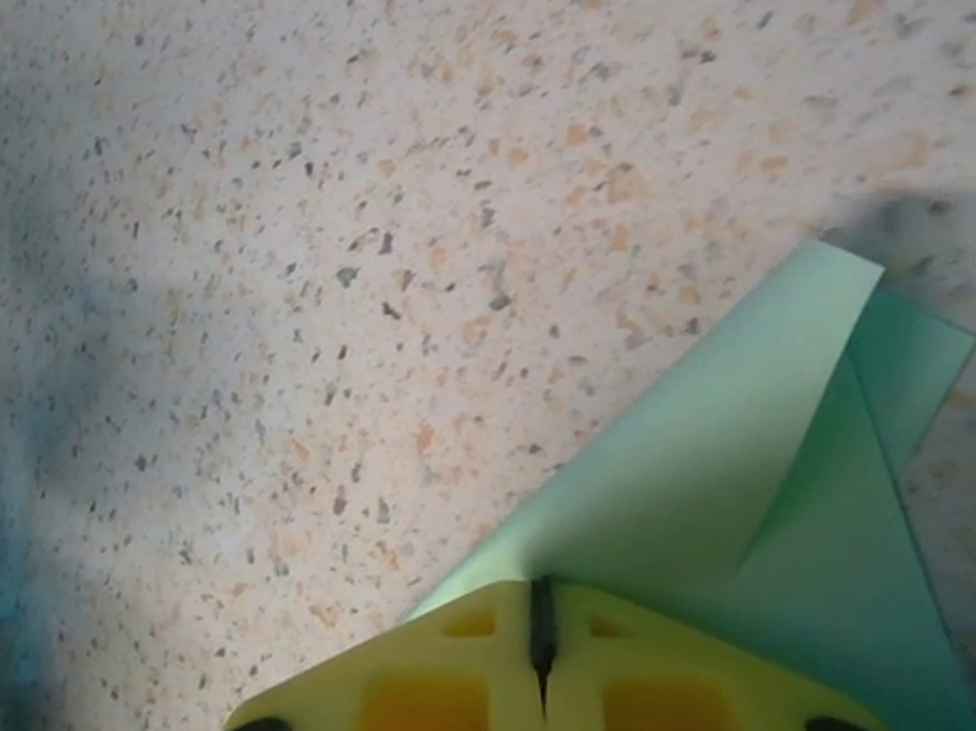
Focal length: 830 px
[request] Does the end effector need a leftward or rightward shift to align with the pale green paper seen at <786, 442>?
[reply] Right
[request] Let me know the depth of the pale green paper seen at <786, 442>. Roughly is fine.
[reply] 8 centimetres
